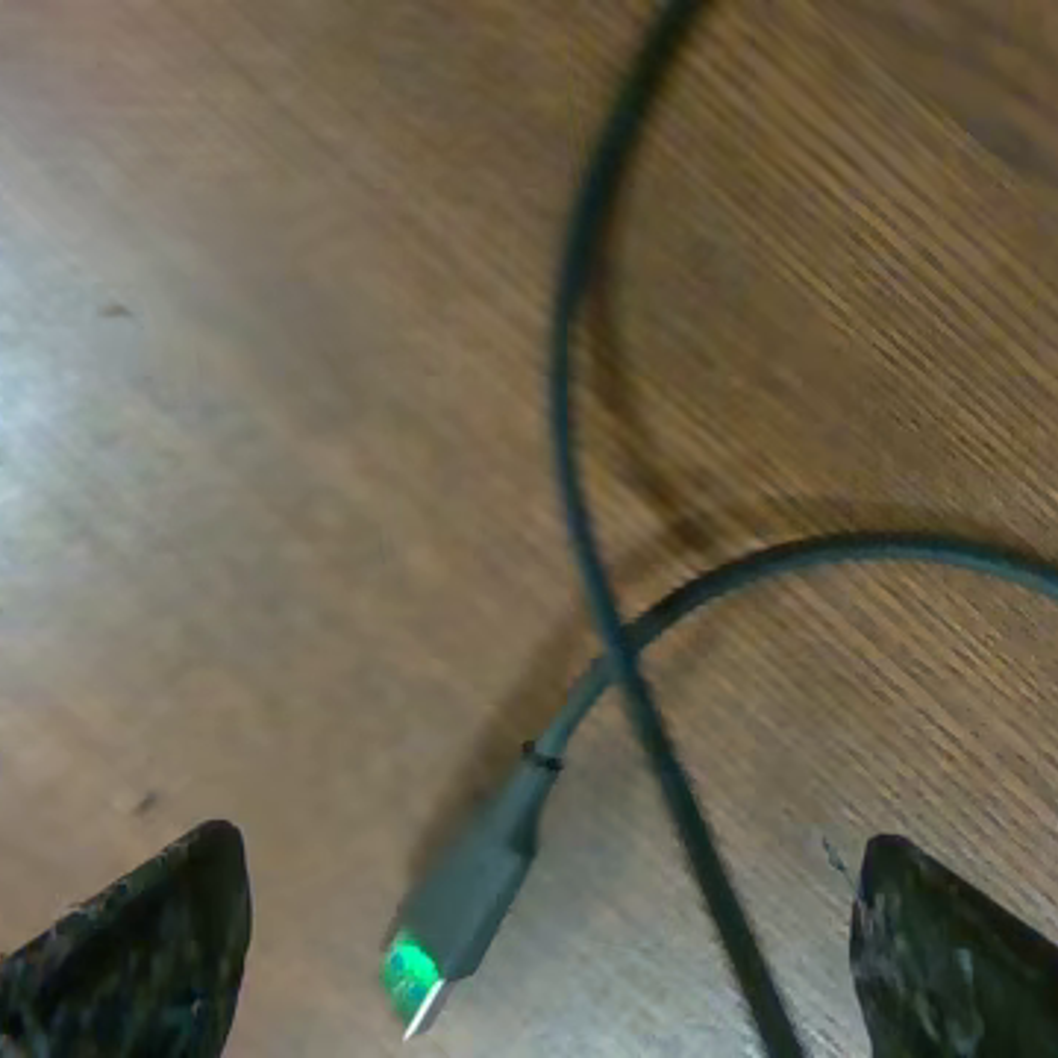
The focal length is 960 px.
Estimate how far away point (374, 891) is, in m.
0.153
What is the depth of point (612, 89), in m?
0.141
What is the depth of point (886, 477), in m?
0.141
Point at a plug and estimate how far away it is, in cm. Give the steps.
Pixel: (465, 891)
Edge pixels: (428, 870), (506, 911)
Span in the image = sqrt((506 - 428)^2 + (911 - 870)^2) = 88 px
Physical span: about 1.4 cm
Distance from the camera = focal length * physical span / span in the image = 960 * 1.4 / 88 = 15.3 cm
